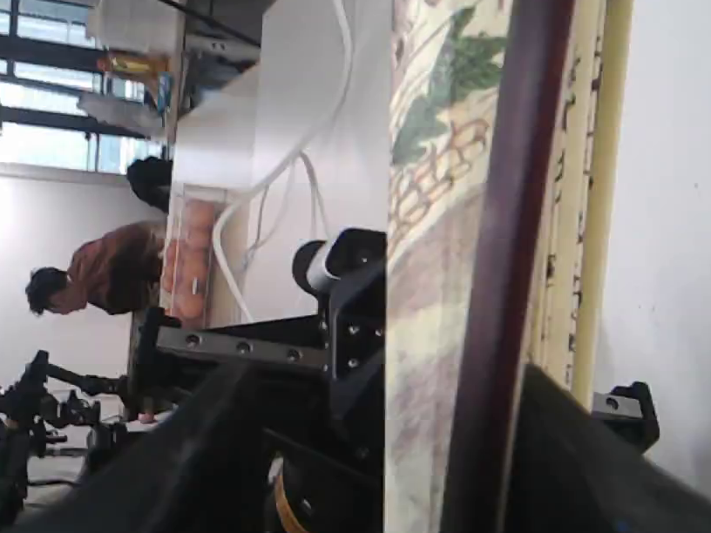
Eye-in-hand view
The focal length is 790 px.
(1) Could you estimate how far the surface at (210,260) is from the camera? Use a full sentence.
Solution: Relative to the camera, the surface at (210,260) sits at a depth of 1409 millimeters.
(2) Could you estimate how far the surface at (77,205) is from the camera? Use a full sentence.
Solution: Relative to the camera, the surface at (77,205) sits at a depth of 3476 millimeters.
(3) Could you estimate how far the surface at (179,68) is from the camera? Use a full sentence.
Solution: Relative to the camera, the surface at (179,68) sits at a depth of 2578 millimeters.
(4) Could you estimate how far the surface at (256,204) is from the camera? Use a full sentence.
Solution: Relative to the camera, the surface at (256,204) sits at a depth of 1035 millimeters.
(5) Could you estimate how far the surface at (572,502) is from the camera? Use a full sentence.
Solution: Relative to the camera, the surface at (572,502) sits at a depth of 81 millimeters.
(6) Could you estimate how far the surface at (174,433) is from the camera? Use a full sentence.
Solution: Relative to the camera, the surface at (174,433) sits at a depth of 94 millimeters.
